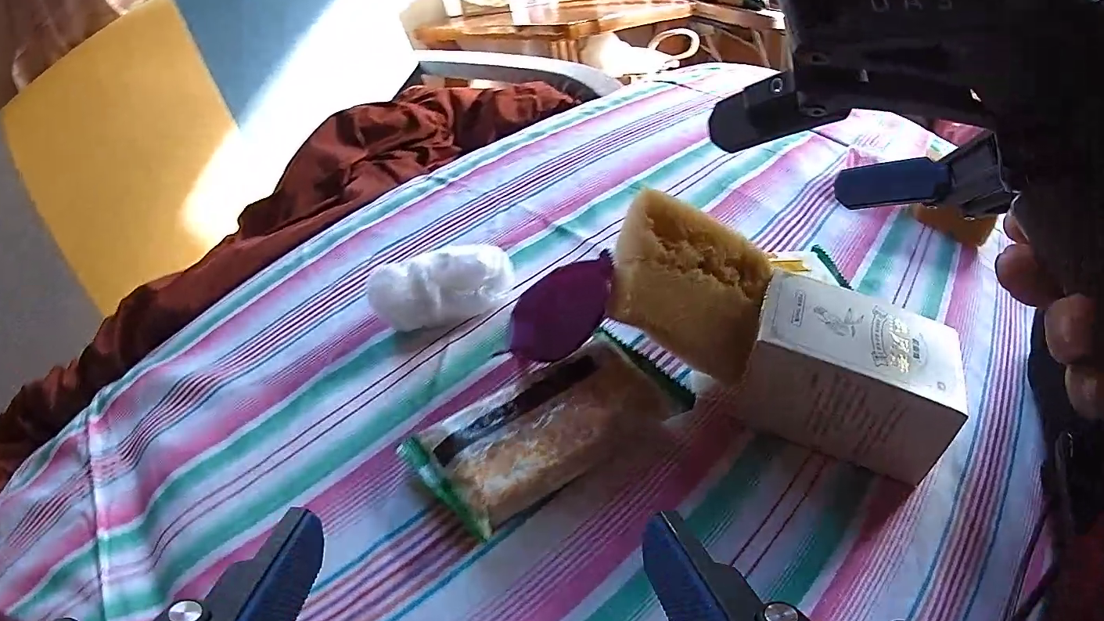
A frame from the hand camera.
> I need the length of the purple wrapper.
0.052m
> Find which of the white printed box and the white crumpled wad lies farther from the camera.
the white crumpled wad
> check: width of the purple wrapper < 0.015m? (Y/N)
N
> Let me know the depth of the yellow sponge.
0.172m
